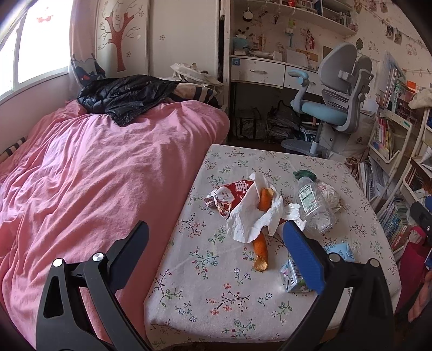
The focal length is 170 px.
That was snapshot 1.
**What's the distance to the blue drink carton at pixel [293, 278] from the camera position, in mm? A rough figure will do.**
183mm.

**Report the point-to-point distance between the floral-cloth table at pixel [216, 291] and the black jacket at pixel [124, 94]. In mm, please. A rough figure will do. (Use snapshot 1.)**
892mm.

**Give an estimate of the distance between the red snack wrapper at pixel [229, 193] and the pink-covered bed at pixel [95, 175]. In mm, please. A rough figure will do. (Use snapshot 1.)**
284mm.

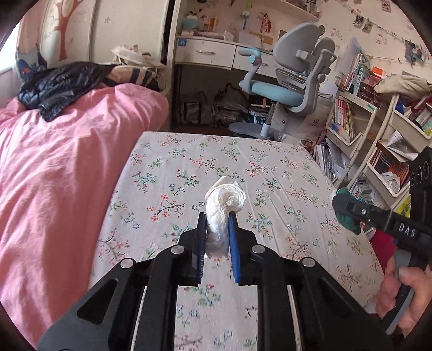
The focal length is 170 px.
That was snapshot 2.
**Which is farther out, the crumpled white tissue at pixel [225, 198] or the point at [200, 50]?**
The point at [200, 50].

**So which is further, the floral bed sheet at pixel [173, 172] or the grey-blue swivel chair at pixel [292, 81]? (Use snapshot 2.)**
The grey-blue swivel chair.

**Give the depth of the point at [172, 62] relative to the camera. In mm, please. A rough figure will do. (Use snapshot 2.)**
893mm.

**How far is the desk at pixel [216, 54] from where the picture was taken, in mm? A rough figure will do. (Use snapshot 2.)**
935mm.

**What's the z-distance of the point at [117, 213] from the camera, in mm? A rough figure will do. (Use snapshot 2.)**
215mm.

